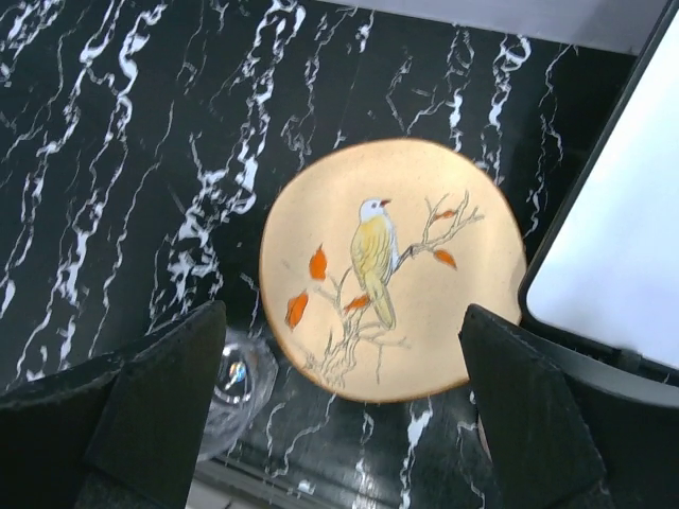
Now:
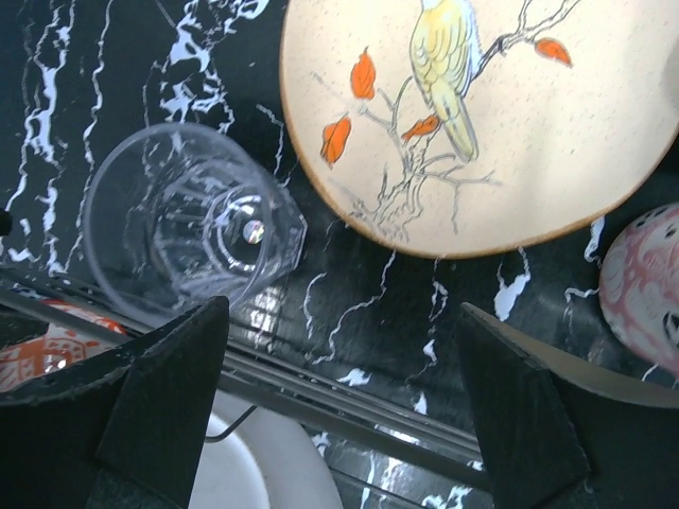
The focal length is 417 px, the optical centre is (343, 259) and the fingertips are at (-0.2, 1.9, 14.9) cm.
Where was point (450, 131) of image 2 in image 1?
[377, 307]
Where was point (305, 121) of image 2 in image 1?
[275, 294]
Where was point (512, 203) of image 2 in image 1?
[418, 362]
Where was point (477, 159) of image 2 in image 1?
[395, 328]
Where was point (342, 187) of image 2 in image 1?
[299, 344]
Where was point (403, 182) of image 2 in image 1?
[343, 342]
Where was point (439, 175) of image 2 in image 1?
[368, 338]
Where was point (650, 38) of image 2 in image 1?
[502, 260]
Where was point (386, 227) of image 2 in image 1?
[329, 376]
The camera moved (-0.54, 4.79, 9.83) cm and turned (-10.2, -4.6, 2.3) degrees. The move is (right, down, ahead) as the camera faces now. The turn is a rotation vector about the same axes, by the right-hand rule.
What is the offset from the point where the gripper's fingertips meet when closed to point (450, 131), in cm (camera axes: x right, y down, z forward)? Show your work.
Match in image 1: (377, 307)
Lens distortion: small
Without the rotation = (377, 307) rotated by (10.2, 4.6, -2.3) degrees = (411, 231)
Disparity in y = 231 - 131 = 100 px
Pixels from centre = 231 - 259 = -28 px
Depth = (focal length * move down - pixels from centre * move ahead) / disparity = (417 * 4.79 - (-28) * 9.83) / 100 = (1997.43 - (-275.24)) / 100 = 2272.67 / 100 = 22.7 cm
Right of the camera = (x - centre x) * depth / focal length = (450 - 343) * 22.7 / 417 = 5.8 cm
Down from the camera = (y - centre y) * depth / focal length = (131 - 259) * 22.7 / 417 = -7.0 cm
From the fingertips = (right, down, depth) - fingertips = (5.8, -7.0, 22.7) - (-0.2, 1.9, 14.9) = (6.0, -8.9, 7.8) cm
If I closed now, would that point be between the fingertips? no
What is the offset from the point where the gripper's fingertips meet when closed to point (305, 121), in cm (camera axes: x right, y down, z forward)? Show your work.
Match in image 1: (275, 294)
Lens distortion: small
Without the rotation = (275, 294) rotated by (10.2, 4.6, -2.3) degrees = (309, 222)
Disparity in y = 222 - 121 = 101 px
Pixels from centre = 222 - 259 = -37 px
Depth = (focal length * move down - pixels from centre * move ahead) / disparity = (417 * 4.79 - (-37) * 9.83) / 101 = (1997.43 - (-363.71)) / 101 = 2361.14 / 101 = 23.4 cm
Right of the camera = (x - centre x) * depth / focal length = (305 - 343) * 23.4 / 417 = -2.1 cm
Down from the camera = (y - centre y) * depth / focal length = (121 - 259) * 23.4 / 417 = -7.7 cm
From the fingertips = (right, down, depth) - fingertips = (-2.1, -7.7, 23.4) - (-0.2, 1.9, 14.9) = (-1.9, -9.6, 8.5) cm
If I closed now, would that point be between the fingertips? no
